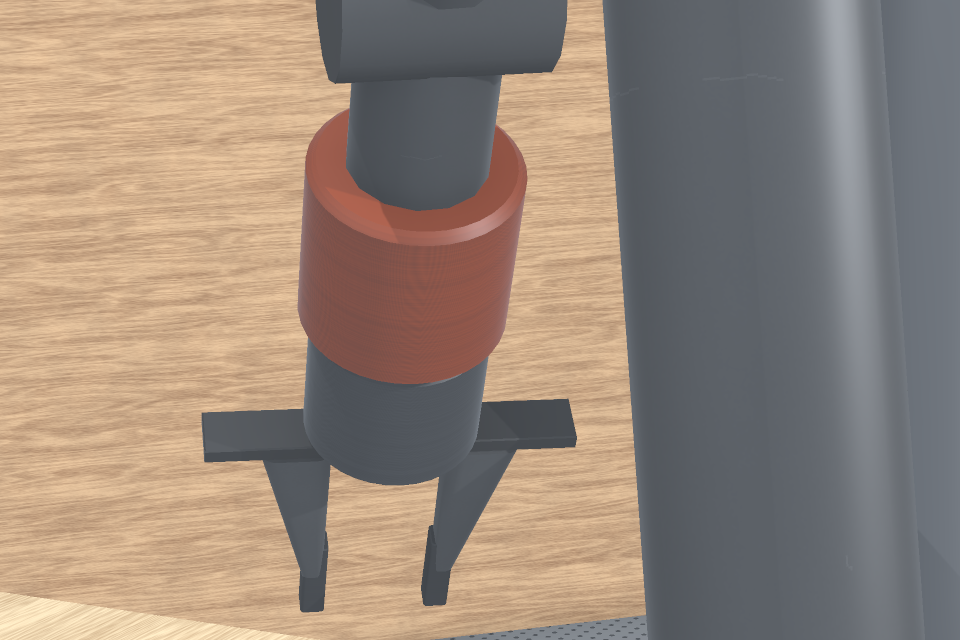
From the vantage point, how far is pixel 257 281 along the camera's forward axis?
368.7 cm

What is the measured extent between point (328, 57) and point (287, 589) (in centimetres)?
321.1

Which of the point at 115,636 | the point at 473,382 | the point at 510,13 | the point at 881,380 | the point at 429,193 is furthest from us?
the point at 115,636

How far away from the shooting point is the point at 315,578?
2.683 feet

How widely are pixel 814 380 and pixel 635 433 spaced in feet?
0.11

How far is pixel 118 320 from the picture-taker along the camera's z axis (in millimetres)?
3644

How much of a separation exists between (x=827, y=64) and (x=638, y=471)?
0.07 metres

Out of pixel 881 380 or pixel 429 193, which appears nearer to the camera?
pixel 881 380

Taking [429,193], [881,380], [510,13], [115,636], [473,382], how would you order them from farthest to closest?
[115,636] > [473,382] > [429,193] > [510,13] > [881,380]

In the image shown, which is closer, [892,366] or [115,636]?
[892,366]

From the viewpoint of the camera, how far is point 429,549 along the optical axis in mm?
818

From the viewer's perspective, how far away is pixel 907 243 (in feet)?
2.23

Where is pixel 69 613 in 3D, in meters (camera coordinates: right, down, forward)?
(-0.218, 0.156, 1.194)

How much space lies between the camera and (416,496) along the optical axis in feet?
12.52

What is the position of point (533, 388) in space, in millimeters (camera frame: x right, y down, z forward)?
(91, 117, 3833)

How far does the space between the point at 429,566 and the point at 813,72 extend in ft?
1.66

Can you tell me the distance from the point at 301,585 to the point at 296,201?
288.0cm

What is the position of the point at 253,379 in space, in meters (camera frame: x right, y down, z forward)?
(-0.374, 0.098, 3.714)

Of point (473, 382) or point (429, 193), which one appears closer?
point (429, 193)

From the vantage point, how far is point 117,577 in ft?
12.20

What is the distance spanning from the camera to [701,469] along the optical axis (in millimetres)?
342

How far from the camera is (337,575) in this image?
12.493 ft

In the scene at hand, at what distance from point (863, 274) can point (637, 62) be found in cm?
4.7
